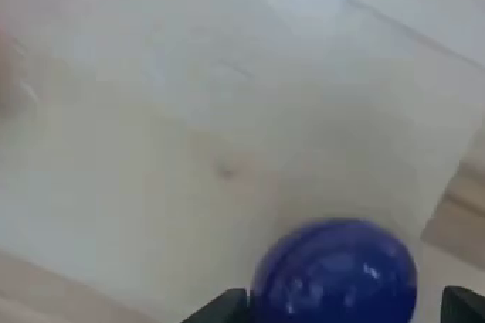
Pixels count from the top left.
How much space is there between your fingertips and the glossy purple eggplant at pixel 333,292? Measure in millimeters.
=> 11mm
